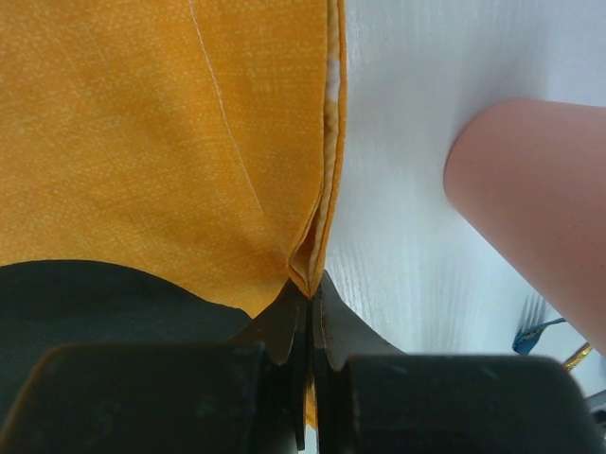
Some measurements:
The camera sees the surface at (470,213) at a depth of 16.2 cm.
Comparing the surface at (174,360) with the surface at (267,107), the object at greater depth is the surface at (267,107).
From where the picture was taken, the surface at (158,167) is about 12.6 cm away.
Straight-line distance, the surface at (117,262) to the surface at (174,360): 12.0 cm.
